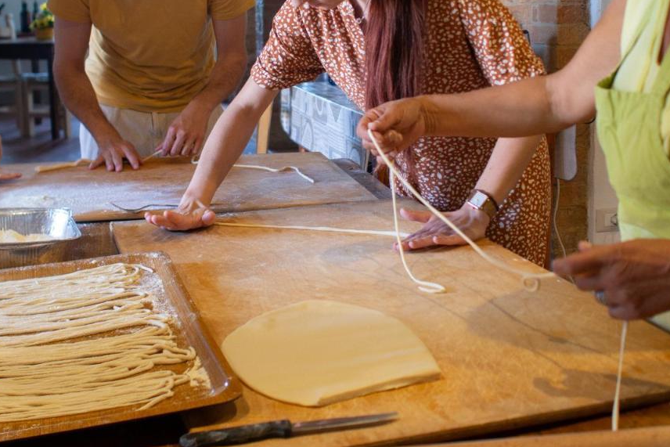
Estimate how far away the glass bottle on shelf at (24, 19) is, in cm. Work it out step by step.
Edge pixels: (25, 0), (25, 34)
True span ≈ 39.9 cm
Span in the image = 34 - 0 = 34 px
Focal length ≈ 870 px
Distance from the camera = focal length × true span / span in the image = 870 × 39.9 / 34 = 1021.0 cm
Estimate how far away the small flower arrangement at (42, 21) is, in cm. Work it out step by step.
Edge pixels: (45, 2), (40, 40)
True span ≈ 33.5 cm
Span in the image = √((45 - 40)² + (40 - 2)²) = 38 px
Distance from the camera = focal length × true span / span in the image = 870 × 33.5 / 38 = 767.0 cm
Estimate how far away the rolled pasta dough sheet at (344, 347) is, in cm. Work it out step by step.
Edge pixels: (233, 372), (412, 330)
True span ≈ 25.5 cm
Span in the image = √((412 - 233)² + (372 - 330)²) = 184 px
Distance from the camera = focal length × true span / span in the image = 870 × 25.5 / 184 = 120.6 cm
